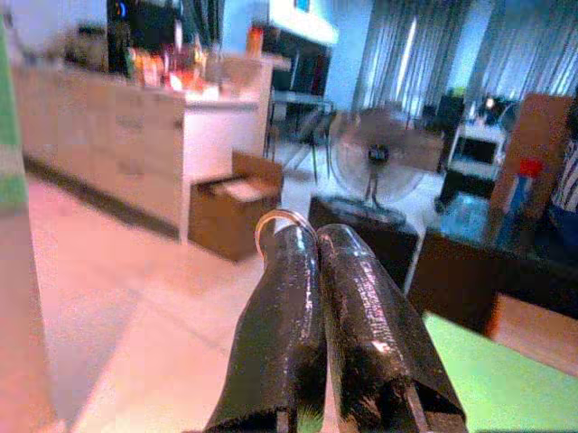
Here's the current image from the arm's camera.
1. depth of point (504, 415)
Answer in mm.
roughly 404 millimeters
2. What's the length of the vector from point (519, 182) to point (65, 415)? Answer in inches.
roughly 51.4 inches
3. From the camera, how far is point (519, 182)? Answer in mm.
roughly 1017 millimeters
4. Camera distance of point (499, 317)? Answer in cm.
roughly 76.9 centimeters
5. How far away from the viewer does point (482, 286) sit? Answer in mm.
roughly 848 millimeters
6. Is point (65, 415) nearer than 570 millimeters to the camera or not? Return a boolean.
false
